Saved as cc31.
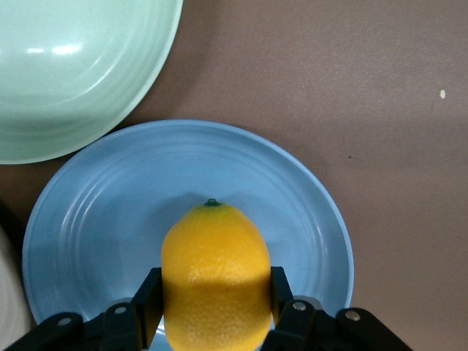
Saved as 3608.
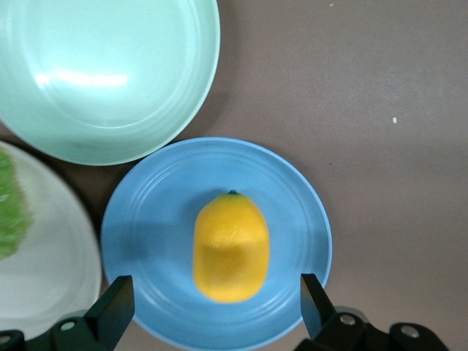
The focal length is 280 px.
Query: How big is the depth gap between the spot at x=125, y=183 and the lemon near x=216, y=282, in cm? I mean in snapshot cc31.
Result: 4.3 cm
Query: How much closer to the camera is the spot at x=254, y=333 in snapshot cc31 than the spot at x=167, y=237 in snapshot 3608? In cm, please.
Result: 13.3 cm
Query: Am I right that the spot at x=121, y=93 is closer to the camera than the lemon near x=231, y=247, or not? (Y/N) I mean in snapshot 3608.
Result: N
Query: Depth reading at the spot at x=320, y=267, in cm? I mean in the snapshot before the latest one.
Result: 17.7 cm
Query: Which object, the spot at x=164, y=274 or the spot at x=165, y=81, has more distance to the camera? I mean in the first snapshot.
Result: The spot at x=165, y=81
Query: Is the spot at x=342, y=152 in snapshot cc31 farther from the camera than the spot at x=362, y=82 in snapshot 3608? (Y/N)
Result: N
